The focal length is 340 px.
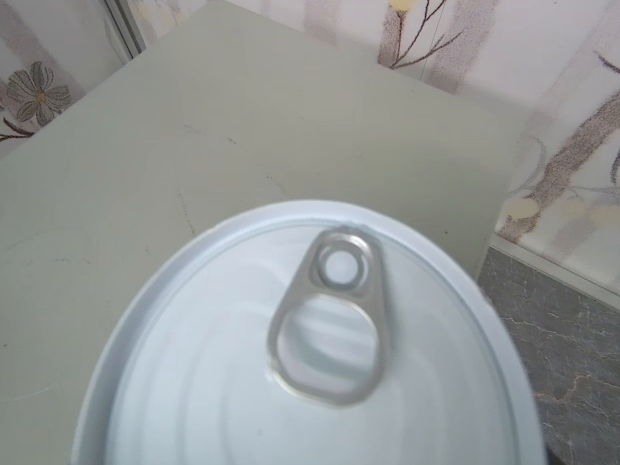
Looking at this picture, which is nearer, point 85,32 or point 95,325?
point 95,325

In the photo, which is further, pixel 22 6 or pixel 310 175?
pixel 22 6

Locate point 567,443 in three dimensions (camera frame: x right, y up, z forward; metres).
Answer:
(0.307, -0.234, 0.418)

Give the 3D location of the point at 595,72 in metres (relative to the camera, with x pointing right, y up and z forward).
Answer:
(0.296, 0.156, 0.333)

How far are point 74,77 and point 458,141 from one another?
77.3 centimetres

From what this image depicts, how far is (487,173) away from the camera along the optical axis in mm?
156

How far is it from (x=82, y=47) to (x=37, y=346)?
72.7 cm

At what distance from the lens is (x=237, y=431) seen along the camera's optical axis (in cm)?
7.5

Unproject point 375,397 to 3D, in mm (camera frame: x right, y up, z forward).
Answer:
(14, -33, 76)

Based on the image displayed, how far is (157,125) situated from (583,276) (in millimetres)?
624

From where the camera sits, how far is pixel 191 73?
0.188 meters

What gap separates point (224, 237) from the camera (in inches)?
3.85

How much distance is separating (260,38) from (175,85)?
5.9 centimetres

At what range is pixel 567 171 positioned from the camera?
426 millimetres

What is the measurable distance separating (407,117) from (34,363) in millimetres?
183

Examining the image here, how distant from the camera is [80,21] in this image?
61.7cm

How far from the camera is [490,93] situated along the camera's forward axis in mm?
406

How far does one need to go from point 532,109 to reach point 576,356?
0.314 metres

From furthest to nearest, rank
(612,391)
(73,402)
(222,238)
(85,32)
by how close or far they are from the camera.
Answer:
1. (85,32)
2. (612,391)
3. (73,402)
4. (222,238)

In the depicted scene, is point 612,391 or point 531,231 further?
point 531,231

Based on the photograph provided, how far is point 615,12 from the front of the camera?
0.953 ft

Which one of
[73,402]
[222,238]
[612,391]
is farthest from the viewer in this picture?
[612,391]

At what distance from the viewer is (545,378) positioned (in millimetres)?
448
